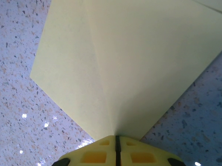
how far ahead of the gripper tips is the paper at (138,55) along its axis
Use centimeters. Estimated 0.6 centimeters.
